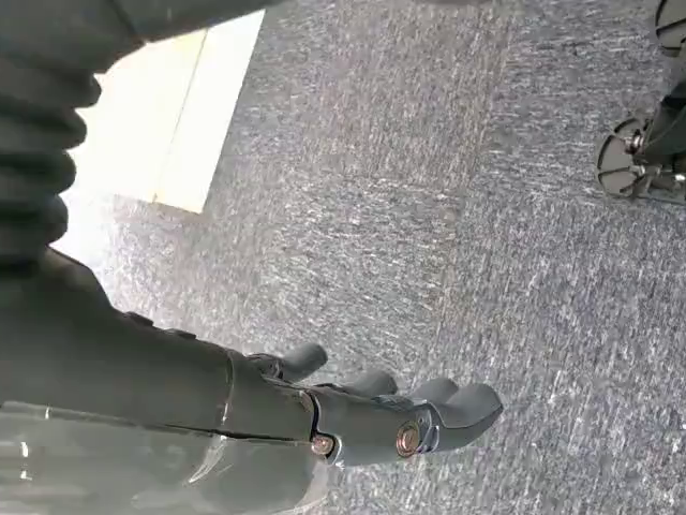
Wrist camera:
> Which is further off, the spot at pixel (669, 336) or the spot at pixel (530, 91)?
Comparing the spot at pixel (669, 336) with the spot at pixel (530, 91), the object at greater depth is the spot at pixel (530, 91).
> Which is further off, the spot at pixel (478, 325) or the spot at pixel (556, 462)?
Comparing the spot at pixel (478, 325) with the spot at pixel (556, 462), the object at greater depth is the spot at pixel (478, 325).
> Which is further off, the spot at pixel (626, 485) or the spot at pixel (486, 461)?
Comparing the spot at pixel (626, 485) with the spot at pixel (486, 461), the object at greater depth is the spot at pixel (486, 461).
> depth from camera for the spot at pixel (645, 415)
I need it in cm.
The z-distance from the camera to the spot at pixel (645, 415) is 47.6 centimeters.
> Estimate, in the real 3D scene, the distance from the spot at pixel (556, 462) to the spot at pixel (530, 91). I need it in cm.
The straight-line distance between the spot at pixel (556, 462) and the spot at pixel (530, 91) is 49.1 centimeters.
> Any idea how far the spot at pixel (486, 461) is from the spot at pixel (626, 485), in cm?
The real-world distance between the spot at pixel (486, 461) and the spot at pixel (626, 485) is approximately 17.2 centimeters.
